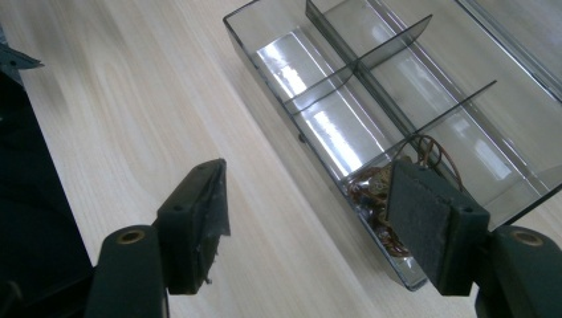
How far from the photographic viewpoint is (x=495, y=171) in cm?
18.4

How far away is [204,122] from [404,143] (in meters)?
0.138

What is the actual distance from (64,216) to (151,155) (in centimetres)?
11.6

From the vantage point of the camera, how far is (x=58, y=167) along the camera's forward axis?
21.1 centimetres

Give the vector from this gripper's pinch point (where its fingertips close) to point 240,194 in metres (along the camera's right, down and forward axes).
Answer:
(-0.036, 0.017, 0.082)

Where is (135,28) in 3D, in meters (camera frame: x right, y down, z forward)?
(-0.119, -0.108, 0.236)

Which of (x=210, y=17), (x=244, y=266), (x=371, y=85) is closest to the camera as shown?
(x=244, y=266)

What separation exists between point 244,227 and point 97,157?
12.2cm

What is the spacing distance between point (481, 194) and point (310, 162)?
110 millimetres

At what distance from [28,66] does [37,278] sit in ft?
0.550

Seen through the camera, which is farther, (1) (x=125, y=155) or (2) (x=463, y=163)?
(1) (x=125, y=155)

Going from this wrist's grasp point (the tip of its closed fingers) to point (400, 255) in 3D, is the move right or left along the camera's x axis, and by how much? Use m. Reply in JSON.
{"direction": "right", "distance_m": 0.059}

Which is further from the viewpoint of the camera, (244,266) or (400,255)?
(244,266)

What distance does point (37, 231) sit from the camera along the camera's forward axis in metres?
0.244

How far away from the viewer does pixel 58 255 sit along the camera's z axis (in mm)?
243

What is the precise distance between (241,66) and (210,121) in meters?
0.049

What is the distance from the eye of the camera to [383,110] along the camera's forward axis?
200 millimetres

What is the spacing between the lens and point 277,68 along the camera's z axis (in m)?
0.215

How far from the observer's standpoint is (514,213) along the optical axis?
0.151 metres

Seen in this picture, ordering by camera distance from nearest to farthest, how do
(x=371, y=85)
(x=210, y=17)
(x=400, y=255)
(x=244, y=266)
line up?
1. (x=400, y=255)
2. (x=244, y=266)
3. (x=371, y=85)
4. (x=210, y=17)

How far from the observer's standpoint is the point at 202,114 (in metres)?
0.211

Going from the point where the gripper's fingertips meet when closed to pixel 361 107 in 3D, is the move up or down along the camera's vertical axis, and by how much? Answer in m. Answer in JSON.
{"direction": "up", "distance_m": 0.042}

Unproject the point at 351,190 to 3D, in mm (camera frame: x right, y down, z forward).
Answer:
(44, 19, 177)

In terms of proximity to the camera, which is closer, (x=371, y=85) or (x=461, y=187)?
(x=461, y=187)

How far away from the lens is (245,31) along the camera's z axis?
226 mm

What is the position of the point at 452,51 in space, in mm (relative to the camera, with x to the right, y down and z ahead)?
(124, -78, 207)

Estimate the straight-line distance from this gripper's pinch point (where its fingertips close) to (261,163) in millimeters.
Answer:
89
